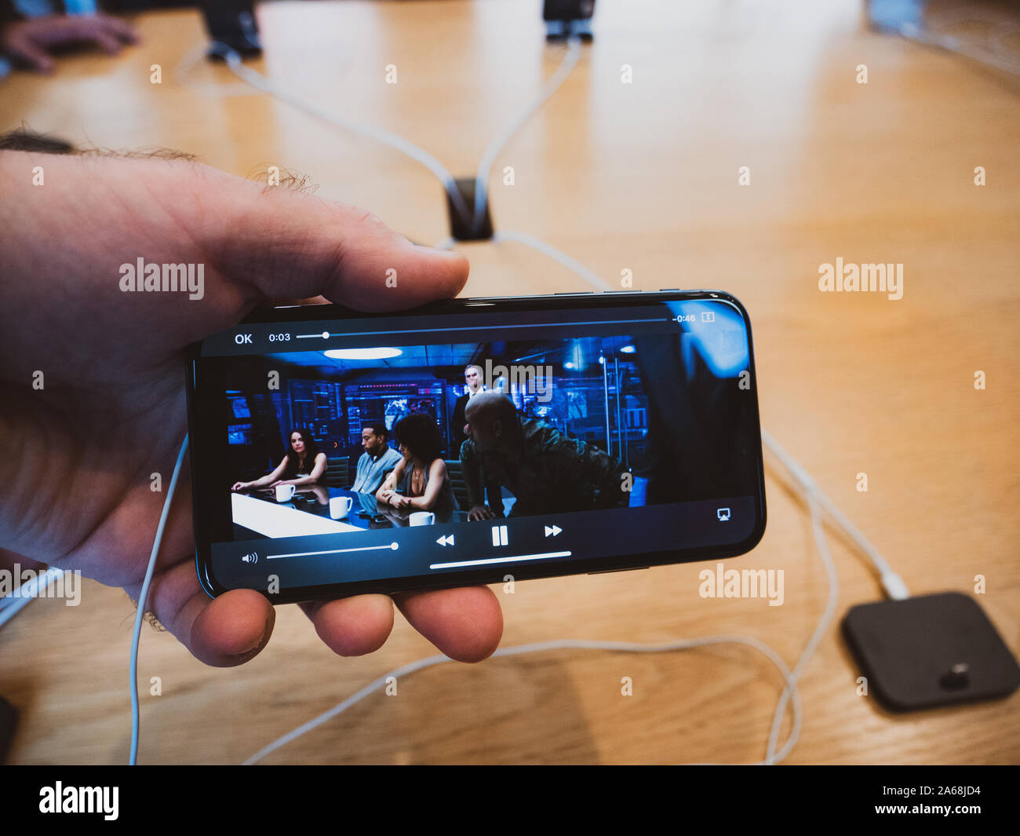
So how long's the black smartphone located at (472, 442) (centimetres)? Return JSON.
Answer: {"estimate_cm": 14.2}
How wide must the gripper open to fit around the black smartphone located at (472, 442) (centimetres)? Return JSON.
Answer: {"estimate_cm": 7.0}
